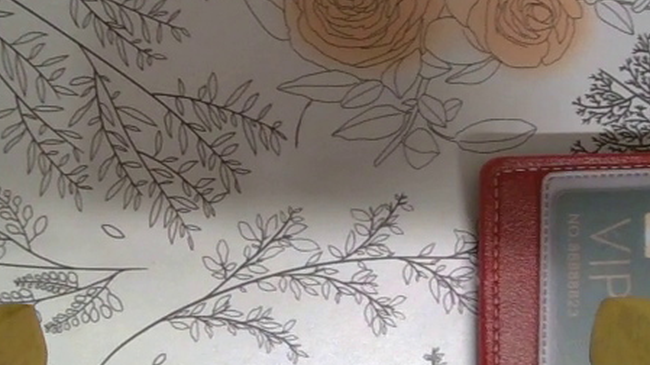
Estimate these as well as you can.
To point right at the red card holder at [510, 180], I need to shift 2 inches to the right and 0 inches up.
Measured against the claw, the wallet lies right.
